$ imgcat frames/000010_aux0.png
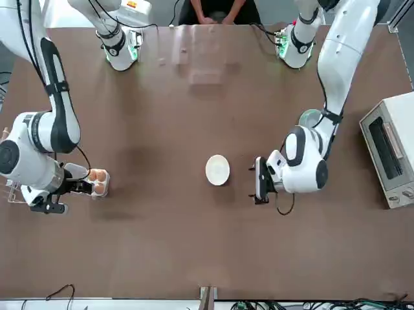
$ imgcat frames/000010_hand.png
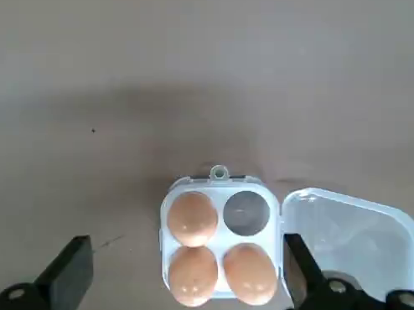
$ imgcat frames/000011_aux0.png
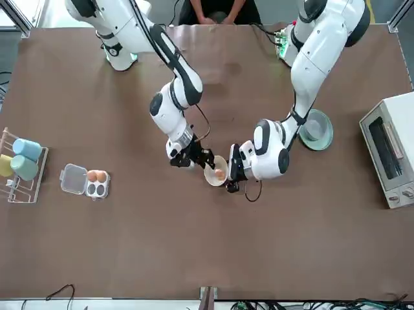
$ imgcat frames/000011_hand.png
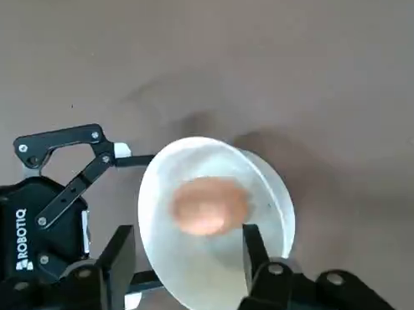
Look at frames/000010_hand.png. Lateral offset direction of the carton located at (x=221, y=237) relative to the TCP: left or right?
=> right
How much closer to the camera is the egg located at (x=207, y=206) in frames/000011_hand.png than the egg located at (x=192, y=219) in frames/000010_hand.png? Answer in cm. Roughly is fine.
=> 4 cm
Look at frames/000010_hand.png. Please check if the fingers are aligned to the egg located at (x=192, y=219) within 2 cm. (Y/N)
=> N
